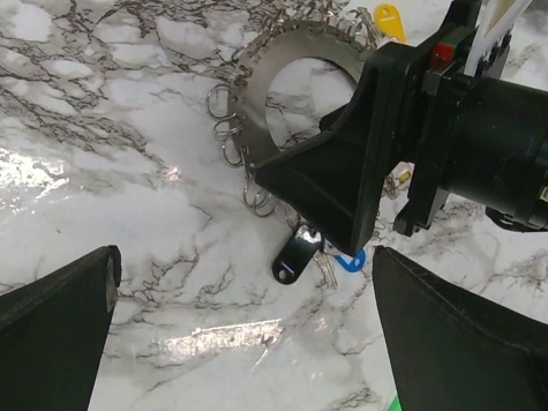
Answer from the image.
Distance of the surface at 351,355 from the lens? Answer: 34.7cm
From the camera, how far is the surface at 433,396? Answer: 10.0cm
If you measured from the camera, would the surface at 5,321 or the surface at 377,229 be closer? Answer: The surface at 5,321
